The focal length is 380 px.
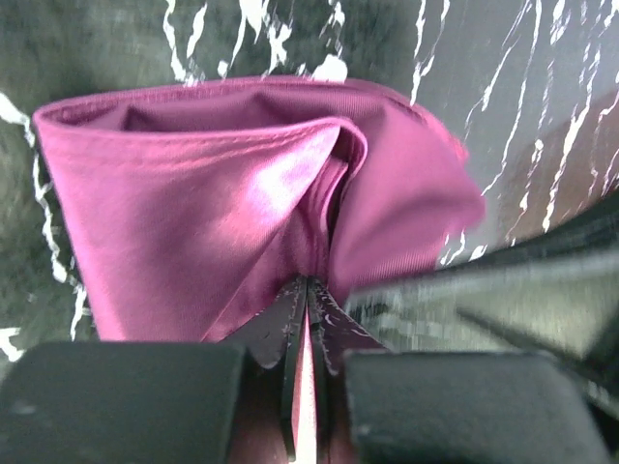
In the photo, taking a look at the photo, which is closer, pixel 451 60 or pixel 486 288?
pixel 486 288

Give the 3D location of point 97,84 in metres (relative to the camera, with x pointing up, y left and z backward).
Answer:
(0.038, 0.053, -0.093)

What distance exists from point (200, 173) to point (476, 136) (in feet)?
0.462

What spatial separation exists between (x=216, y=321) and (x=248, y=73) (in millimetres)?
78

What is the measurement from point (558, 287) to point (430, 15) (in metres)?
0.106

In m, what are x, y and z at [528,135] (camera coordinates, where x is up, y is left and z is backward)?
(0.055, -0.121, -0.208)

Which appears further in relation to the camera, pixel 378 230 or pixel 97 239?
pixel 378 230

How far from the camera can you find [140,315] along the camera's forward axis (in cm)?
11.2

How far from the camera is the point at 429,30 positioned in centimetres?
14.2

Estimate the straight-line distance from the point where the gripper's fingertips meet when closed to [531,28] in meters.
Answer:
0.157

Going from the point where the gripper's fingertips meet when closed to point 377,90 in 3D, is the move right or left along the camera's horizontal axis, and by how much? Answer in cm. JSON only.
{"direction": "right", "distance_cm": 2.7}

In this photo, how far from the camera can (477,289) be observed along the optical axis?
0.104 meters

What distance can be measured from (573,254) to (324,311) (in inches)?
2.69

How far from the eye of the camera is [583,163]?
0.259m

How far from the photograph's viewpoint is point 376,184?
123 mm

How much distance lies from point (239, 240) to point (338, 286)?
0.035 metres

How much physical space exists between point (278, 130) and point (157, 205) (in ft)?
0.127

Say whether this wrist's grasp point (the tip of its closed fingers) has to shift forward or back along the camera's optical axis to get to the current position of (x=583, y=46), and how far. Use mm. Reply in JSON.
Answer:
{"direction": "forward", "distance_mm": 53}

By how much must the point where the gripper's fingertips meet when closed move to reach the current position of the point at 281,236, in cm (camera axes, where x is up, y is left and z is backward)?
(1.9, 0.8, 2.1)

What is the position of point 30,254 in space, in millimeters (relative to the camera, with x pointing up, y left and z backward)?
(-5, 75, -100)

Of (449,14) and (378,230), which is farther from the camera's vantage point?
(449,14)

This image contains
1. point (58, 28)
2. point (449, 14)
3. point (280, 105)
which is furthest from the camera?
point (449, 14)

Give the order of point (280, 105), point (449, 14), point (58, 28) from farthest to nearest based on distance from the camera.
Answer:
point (449, 14) → point (280, 105) → point (58, 28)

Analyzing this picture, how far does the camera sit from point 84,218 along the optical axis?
0.319 feet

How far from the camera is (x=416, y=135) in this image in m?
0.126

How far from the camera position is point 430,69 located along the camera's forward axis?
15.0 cm

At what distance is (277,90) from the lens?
0.114 meters
